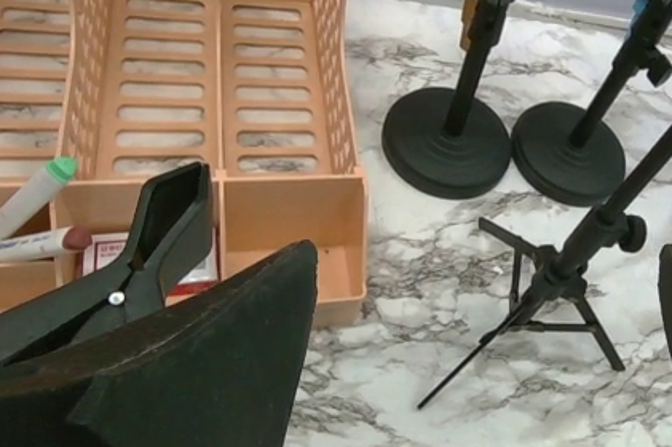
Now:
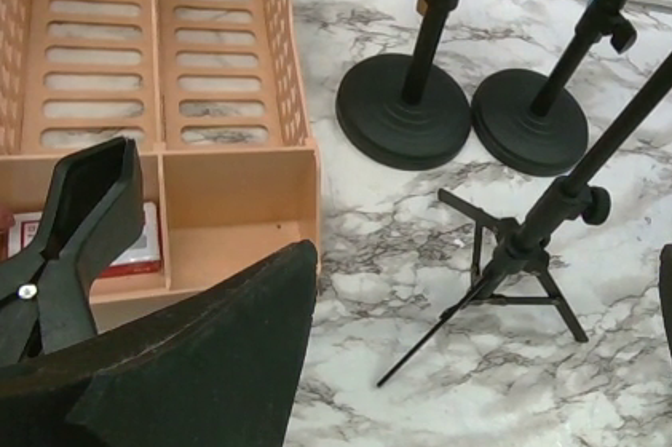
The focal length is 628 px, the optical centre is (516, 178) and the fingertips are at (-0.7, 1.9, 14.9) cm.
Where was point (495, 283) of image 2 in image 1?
[533, 309]
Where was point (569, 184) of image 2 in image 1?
[605, 212]
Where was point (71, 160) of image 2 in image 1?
[155, 182]
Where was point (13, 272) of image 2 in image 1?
[105, 280]
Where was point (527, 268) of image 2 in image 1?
[565, 295]
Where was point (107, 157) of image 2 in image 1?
[186, 179]
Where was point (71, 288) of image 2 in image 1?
[153, 296]
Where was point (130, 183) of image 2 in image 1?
[205, 203]
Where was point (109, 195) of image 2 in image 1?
[187, 214]
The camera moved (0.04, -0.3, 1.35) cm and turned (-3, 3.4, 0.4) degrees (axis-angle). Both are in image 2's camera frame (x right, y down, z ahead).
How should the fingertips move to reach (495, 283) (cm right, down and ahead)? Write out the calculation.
Match in image 1: (533, 309)
Lens distortion: small
With the camera's turn undone = (533, 309) rotated by (3, -3.4, -0.4) degrees = (497, 275)
Disparity in y = 275 − 283 = -8 px, too small to triangulate
Depth ≈ 39.5 cm
Right of the camera = (x − centre x) × depth ÷ focal length = (495 − 516) × 39.5 ÷ 628 = -1.3 cm
Down from the camera = (y − centre y) × depth ÷ focal length = (283 − 178) × 39.5 ÷ 628 = 6.6 cm
From the fingertips = (right, down, depth) − fingertips = (-1.3, 6.6, 39.5) − (-0.7, 1.9, 14.9) = (-0.6, 4.7, 24.6) cm
Between the fingers? no
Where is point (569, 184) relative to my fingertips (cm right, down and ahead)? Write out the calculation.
Match in image 1: (605, 212)
Lens distortion: small
With the camera's turn undone = (605, 212) rotated by (3, -3.4, -0.4) degrees = (567, 178)
Disparity in y = 178 − 184 = -6 px, too small to triangulate
Depth ≈ 32.9 cm
Right of the camera = (x − centre x) × depth ÷ focal length = (569 − 516) × 32.9 ÷ 628 = 2.8 cm
Down from the camera = (y − centre y) × depth ÷ focal length = (184 − 178) × 32.9 ÷ 628 = 0.3 cm
From the fingertips = (right, down, depth) − fingertips = (2.8, 0.3, 32.9) − (-0.7, 1.9, 14.9) = (3.5, -1.6, 18.0) cm
Between the fingers? no
